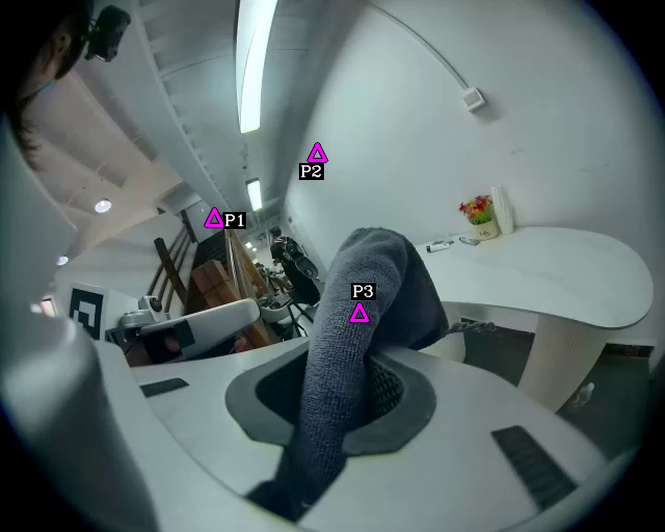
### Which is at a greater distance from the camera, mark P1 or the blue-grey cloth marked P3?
Mark P1.

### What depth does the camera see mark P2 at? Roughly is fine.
1.4 m.

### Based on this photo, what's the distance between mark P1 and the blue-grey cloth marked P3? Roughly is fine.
5.1 m.

